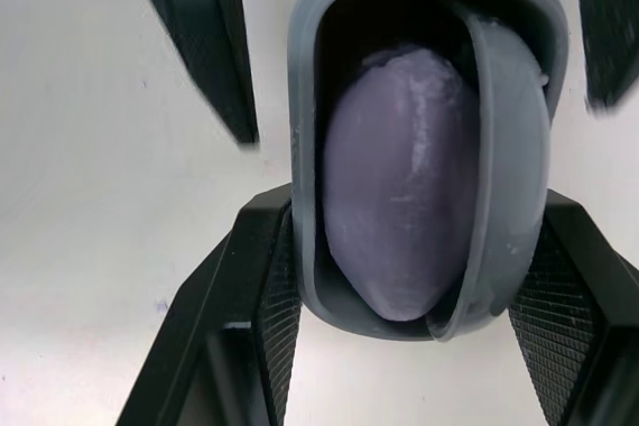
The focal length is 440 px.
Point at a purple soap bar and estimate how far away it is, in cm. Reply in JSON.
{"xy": [403, 135], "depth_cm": 5.6}
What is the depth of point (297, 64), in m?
0.064
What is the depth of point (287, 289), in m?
0.070
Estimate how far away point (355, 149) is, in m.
0.061
